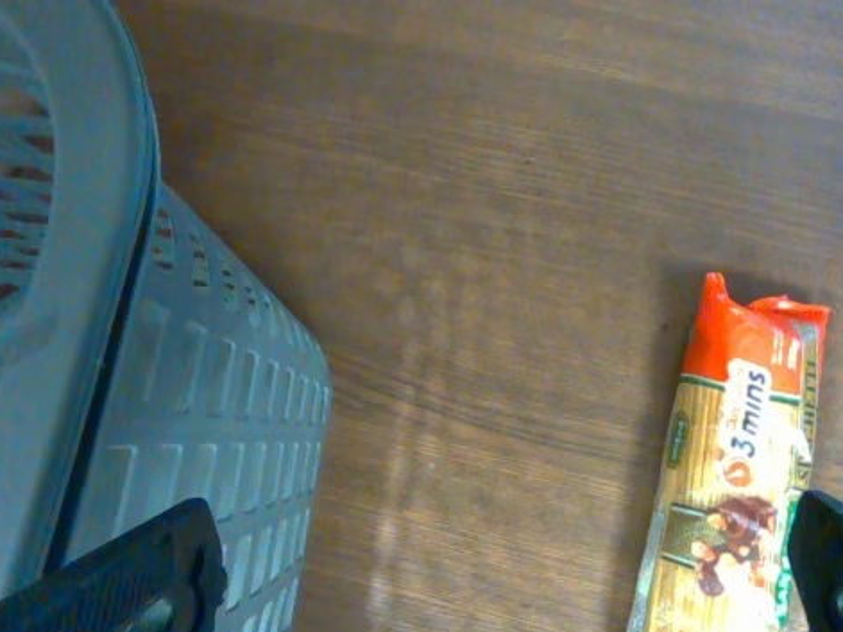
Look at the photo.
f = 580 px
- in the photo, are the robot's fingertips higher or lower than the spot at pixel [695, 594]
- Higher.
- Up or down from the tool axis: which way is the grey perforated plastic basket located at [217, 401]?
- Down.
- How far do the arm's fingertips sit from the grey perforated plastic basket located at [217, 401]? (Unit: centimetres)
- 14.5 cm.
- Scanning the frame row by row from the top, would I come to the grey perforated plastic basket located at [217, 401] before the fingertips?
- Yes.
